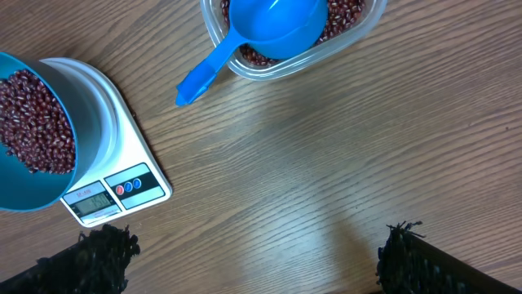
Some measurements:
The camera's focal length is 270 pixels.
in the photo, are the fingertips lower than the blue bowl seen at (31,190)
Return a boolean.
True.
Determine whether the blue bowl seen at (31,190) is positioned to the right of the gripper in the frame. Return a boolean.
false
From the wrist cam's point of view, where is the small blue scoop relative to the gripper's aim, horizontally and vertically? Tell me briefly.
About 16mm to the right and 71mm up.
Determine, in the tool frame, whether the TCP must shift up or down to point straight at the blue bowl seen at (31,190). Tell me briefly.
It's down.
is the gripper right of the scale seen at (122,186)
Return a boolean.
true
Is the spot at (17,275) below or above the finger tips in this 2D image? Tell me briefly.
The spot at (17,275) appears below the finger tips in the 2D image.
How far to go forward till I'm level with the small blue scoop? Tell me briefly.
Something like 187mm.
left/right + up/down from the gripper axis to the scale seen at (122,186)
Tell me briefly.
Move 186mm to the left and 127mm down.
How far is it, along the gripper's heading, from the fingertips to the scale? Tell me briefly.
Roughly 228mm ahead of the tips.
